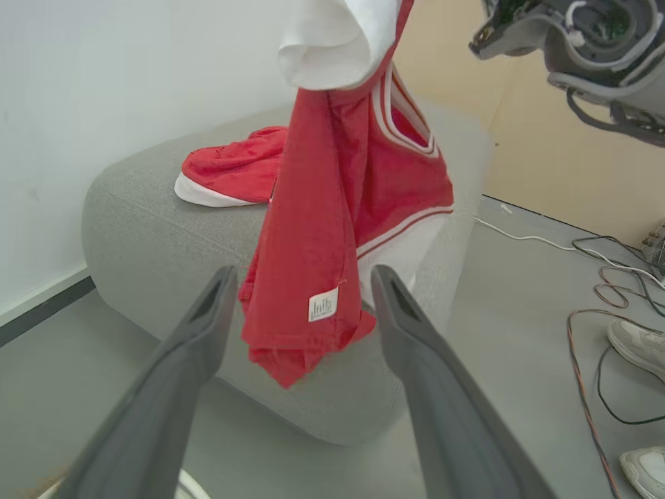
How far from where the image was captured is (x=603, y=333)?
0.92 meters

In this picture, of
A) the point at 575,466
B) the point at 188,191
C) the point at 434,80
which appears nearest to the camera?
the point at 188,191

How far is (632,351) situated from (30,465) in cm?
126.8

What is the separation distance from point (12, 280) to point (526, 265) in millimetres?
1340

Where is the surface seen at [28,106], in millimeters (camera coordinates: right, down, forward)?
(-454, -217, 454)

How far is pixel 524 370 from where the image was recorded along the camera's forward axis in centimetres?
75.7

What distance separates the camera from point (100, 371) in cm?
54.2

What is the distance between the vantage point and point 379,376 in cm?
38.3

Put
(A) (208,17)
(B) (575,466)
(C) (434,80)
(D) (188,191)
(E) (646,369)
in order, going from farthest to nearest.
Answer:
(C) (434,80), (E) (646,369), (A) (208,17), (B) (575,466), (D) (188,191)

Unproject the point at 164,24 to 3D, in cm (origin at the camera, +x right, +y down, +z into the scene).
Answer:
(-31.9, -43.2, 61.4)

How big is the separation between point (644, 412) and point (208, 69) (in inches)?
48.84

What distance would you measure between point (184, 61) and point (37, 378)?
67.2cm

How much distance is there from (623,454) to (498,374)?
0.24 metres

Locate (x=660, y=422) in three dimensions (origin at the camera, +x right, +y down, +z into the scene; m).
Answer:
(0.711, 0.374, 0.711)

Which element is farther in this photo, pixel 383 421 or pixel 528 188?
pixel 528 188

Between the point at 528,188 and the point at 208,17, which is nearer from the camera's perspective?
the point at 208,17

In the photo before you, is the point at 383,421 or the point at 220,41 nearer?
the point at 383,421

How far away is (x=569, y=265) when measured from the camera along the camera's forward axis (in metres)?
1.18

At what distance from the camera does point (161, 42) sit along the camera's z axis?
622mm

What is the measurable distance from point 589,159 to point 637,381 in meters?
0.86

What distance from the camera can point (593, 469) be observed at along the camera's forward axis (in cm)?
59.5

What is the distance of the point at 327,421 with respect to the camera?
43.1cm

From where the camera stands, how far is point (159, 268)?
0.43 metres
